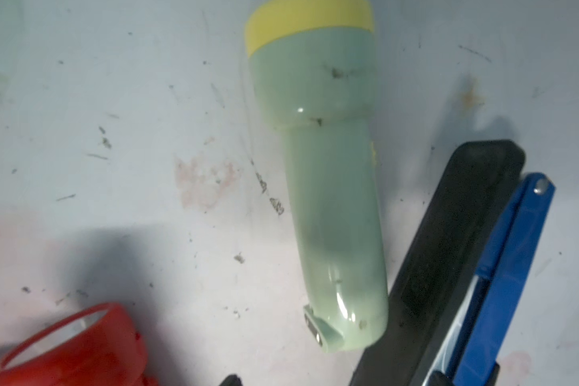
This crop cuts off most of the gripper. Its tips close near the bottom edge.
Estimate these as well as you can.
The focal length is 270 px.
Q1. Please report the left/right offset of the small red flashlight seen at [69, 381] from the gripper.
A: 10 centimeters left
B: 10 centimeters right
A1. A

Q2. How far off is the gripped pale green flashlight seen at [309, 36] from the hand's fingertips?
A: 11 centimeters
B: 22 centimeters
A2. A

